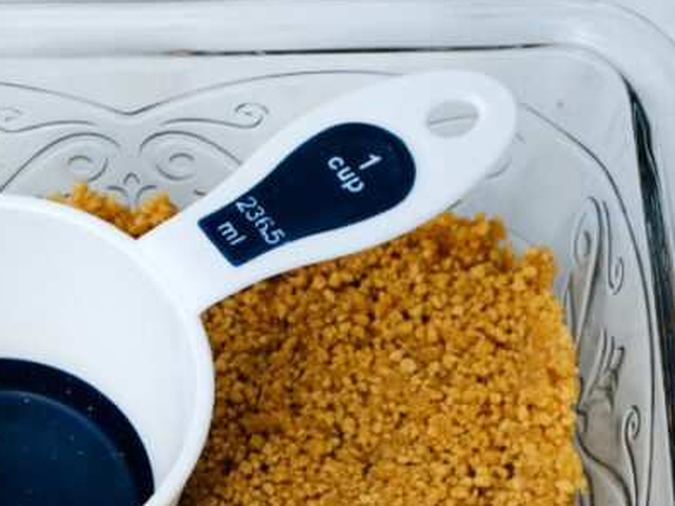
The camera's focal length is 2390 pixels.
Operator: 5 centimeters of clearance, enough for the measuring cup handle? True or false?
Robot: True.
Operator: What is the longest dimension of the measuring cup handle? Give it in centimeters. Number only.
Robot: 7.7
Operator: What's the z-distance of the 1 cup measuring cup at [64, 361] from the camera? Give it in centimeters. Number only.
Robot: 49.1
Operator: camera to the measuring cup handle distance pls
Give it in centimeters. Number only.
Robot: 46.4
